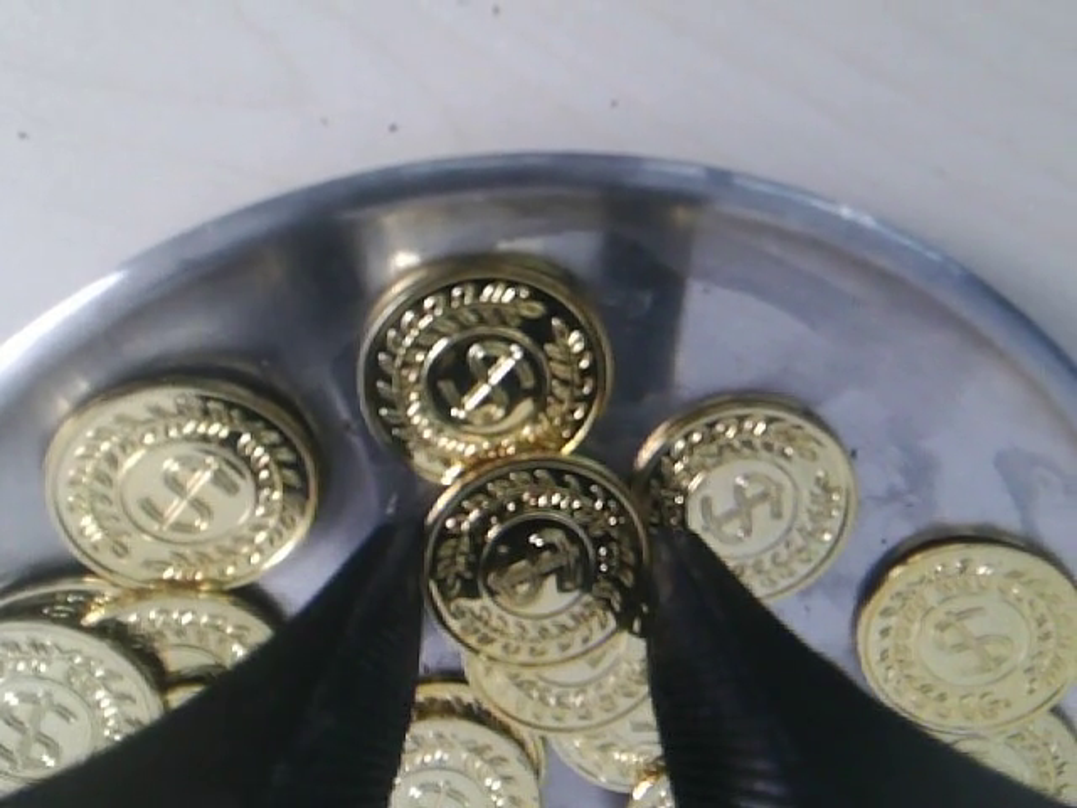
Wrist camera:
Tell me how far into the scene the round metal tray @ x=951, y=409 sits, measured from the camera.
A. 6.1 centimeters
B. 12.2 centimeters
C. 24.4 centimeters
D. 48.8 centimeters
B
